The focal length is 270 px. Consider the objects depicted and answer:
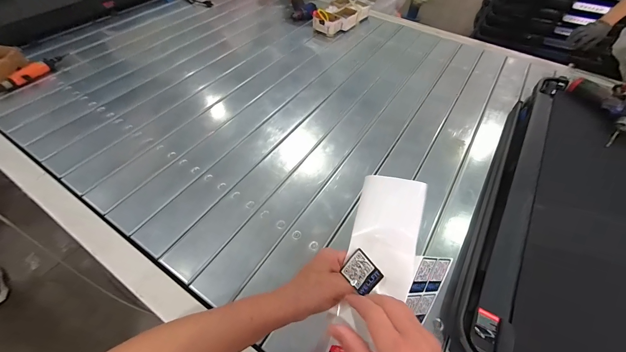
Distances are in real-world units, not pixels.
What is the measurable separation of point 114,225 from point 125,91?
580mm

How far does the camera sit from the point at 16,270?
1328mm

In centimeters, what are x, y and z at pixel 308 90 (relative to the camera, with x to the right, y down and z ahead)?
(-1.9, -33.1, 105.8)

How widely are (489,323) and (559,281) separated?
387mm

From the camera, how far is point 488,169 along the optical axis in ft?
2.727

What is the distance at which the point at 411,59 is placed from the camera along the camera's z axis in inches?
50.24

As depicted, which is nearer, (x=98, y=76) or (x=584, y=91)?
(x=584, y=91)

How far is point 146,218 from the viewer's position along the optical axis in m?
0.687

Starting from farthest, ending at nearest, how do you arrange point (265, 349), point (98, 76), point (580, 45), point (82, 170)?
point (580, 45) → point (98, 76) → point (82, 170) → point (265, 349)

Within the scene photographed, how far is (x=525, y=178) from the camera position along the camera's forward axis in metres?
0.727

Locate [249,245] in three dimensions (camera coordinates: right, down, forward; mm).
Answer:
(-151, 166, 654)

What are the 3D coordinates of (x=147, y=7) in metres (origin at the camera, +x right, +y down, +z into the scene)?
(-0.965, -0.980, 1.597)

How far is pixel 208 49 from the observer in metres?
1.295

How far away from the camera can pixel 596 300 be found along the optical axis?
0.640 meters

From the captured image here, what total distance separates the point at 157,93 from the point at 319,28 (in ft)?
2.642

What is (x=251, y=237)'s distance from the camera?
2.192 feet

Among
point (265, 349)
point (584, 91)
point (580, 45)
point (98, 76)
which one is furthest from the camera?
point (580, 45)

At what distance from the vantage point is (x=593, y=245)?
682mm

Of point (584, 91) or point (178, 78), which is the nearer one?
point (584, 91)

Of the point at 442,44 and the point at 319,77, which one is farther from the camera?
the point at 442,44

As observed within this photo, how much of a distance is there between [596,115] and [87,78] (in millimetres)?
1807

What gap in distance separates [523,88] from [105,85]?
164.7 centimetres

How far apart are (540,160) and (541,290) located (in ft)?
1.168
